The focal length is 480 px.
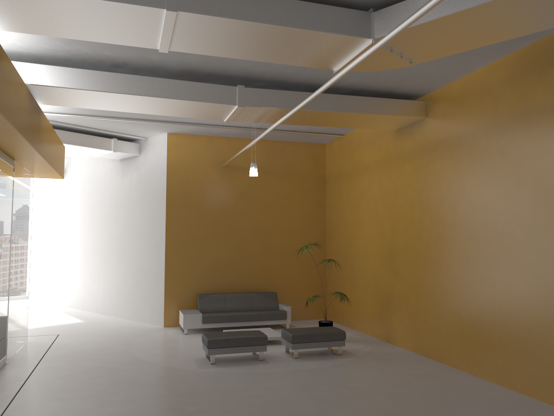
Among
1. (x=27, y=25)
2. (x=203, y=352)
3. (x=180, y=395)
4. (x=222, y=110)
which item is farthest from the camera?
(x=203, y=352)

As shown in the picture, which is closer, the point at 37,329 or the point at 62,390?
the point at 62,390

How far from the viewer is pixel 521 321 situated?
245 inches

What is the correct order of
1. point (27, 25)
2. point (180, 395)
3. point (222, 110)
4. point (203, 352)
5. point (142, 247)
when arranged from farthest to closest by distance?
point (142, 247)
point (203, 352)
point (222, 110)
point (180, 395)
point (27, 25)

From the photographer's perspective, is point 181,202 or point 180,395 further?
point 181,202

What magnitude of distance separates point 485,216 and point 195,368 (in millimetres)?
4901

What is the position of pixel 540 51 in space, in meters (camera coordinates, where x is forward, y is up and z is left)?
(6.03, 1.97, -3.32)

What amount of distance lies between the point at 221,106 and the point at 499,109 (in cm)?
400

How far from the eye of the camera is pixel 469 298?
7173 mm

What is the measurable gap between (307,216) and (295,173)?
1141 mm

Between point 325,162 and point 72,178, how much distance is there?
774 cm

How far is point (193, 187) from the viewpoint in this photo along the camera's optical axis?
37.3 feet

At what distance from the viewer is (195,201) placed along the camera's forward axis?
1137 cm

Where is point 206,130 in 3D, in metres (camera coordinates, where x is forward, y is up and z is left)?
(11.01, 1.78, 1.62)

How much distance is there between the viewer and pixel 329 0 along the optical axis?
5083mm

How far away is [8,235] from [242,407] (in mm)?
4812

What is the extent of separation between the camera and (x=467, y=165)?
7285mm

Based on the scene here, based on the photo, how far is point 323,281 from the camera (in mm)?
12214

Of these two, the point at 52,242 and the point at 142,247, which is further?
the point at 52,242

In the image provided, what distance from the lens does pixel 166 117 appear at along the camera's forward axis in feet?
32.4

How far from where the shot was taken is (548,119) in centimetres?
589

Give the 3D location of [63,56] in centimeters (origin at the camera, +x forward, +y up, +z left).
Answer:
(665, 210, 296)

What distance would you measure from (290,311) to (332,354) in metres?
2.56
